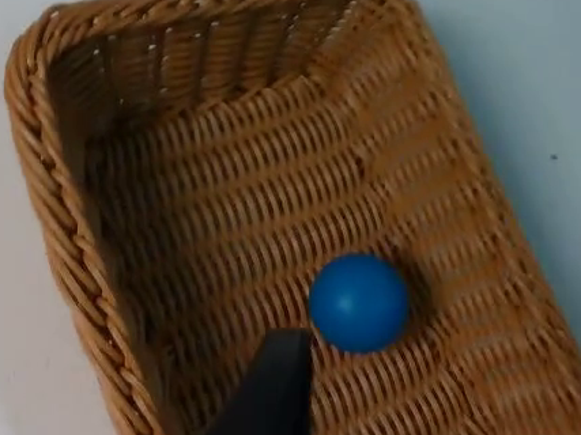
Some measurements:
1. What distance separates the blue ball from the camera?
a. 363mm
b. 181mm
a. 363mm
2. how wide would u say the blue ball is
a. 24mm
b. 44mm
b. 44mm
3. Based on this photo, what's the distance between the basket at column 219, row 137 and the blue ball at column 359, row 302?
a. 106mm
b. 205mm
a. 106mm
